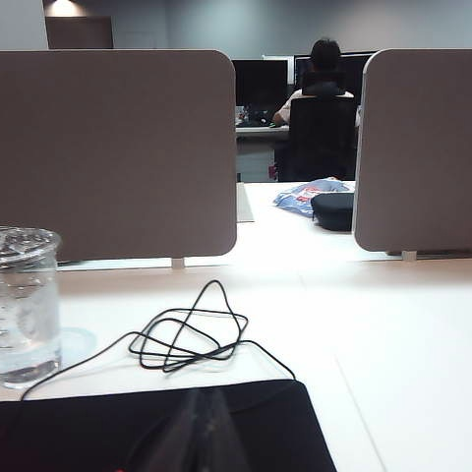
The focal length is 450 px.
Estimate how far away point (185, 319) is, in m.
0.594
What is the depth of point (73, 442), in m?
0.377
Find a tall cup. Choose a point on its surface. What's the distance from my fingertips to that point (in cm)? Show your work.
Where the fingertips would meet: at (207, 408), depth ≈ 9.6 cm
Tall cup: at (6, 263), depth ≈ 41.0 cm
Ahead = object depth - fingertip depth = 41.0 - 9.6 = 31.4 cm
Right of the fingertips ≈ -21.3 cm
Down from the fingertips ≈ -1.1 cm
Distance = sqrt(ahead^2 + right^2 + down^2) = sqrt(31.4^2 + (-21.3)^2 + (-1.1)^2) = 38.0 cm
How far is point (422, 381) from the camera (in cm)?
46.4
